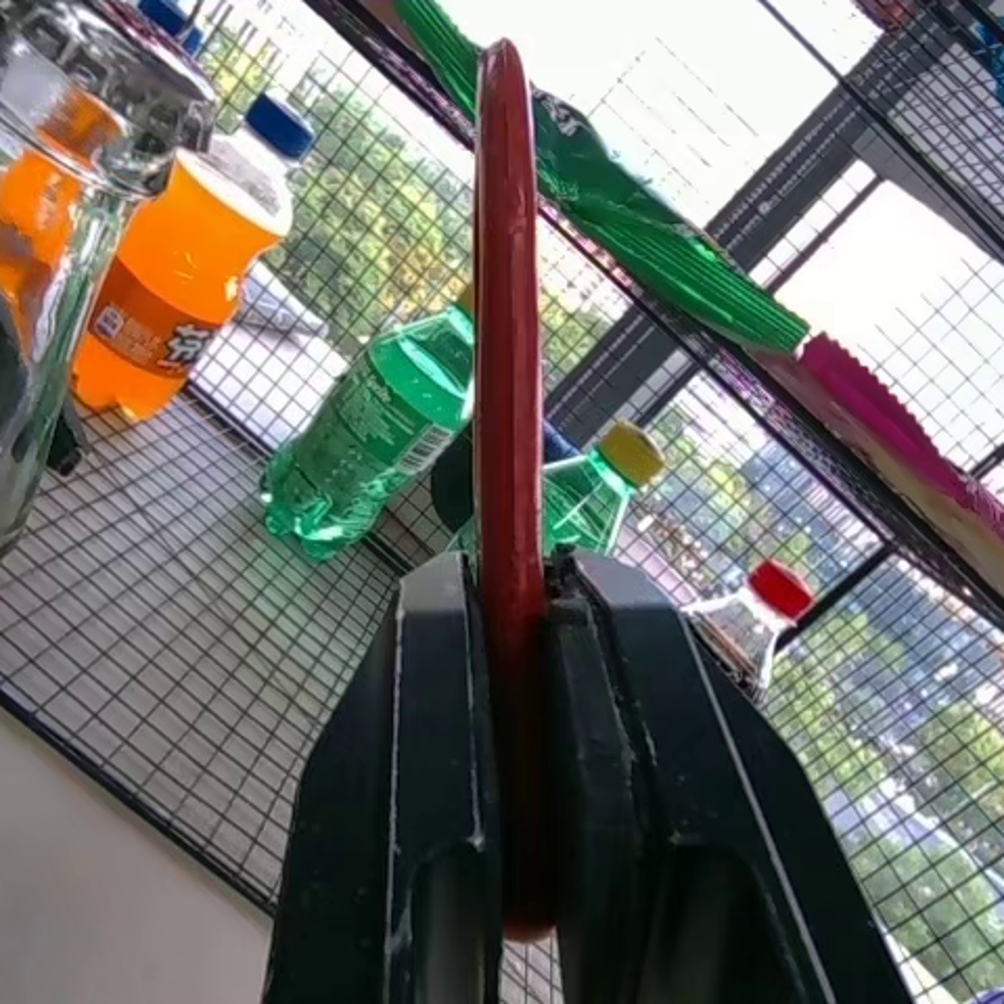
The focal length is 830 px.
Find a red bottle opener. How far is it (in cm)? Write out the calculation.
Location: (503, 417)
Edges: (496, 43), (523, 937)
Size in pixels = √((523 − 496)² + (937 − 43)²) = 894 px
Actual size ≈ 9.2 cm
Distance from the camera = focal length × actual size ÷ size in pixels = 830 × 9.2 ÷ 894 = 8.5 cm
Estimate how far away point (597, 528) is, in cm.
37.6
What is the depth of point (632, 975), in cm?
6.3
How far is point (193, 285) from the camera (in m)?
0.348
